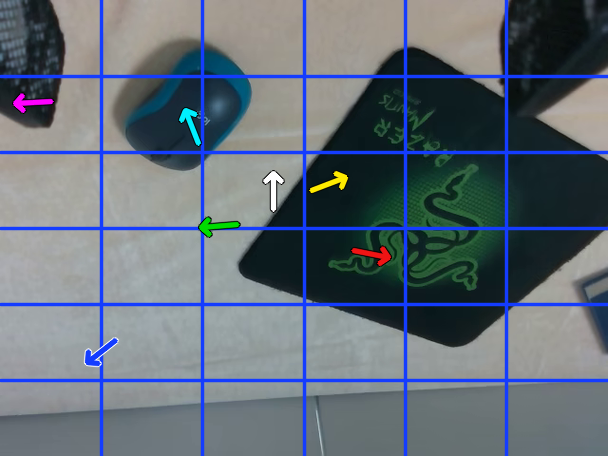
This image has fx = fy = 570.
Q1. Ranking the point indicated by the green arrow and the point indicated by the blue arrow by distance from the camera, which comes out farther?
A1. the point indicated by the blue arrow

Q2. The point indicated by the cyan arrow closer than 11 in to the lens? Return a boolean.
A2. false

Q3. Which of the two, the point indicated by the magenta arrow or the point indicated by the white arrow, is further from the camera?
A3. the point indicated by the white arrow

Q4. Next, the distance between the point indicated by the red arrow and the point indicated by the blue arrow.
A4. roughly 12.9 in

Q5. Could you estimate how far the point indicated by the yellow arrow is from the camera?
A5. roughly 18.2 in

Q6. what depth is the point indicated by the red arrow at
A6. roughly 20.9 in

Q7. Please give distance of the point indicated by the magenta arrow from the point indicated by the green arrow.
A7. roughly 15.1 in

